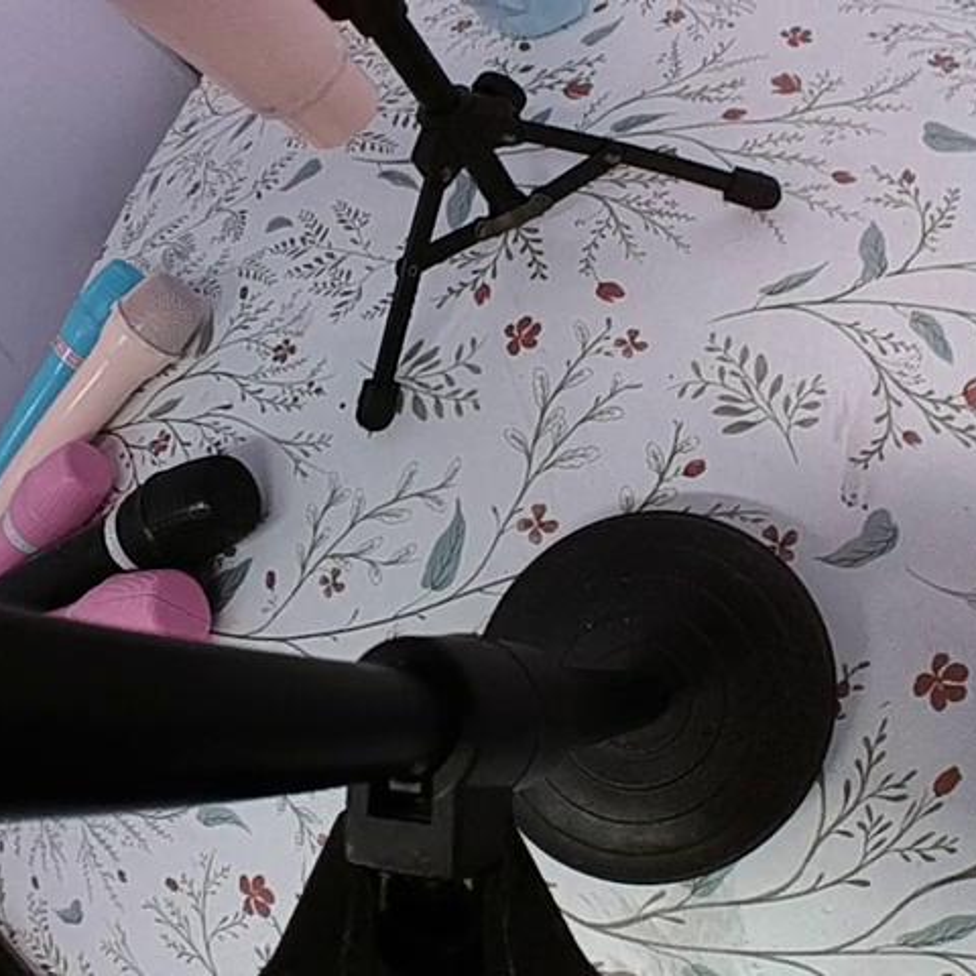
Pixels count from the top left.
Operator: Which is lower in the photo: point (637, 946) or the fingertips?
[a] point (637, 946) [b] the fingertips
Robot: a
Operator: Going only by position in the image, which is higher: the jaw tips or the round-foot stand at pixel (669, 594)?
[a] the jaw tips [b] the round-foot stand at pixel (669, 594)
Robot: b
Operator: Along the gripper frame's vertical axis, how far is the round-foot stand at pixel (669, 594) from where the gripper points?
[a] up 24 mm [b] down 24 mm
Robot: b
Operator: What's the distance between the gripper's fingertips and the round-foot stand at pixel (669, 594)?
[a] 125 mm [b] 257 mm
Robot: a
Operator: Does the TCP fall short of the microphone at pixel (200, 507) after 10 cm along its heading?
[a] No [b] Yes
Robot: b
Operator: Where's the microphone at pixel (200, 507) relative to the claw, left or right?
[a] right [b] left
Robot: b
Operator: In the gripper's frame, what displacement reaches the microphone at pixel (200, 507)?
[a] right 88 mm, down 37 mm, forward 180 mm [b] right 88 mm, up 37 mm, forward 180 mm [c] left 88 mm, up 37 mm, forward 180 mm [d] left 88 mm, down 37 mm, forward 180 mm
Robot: d
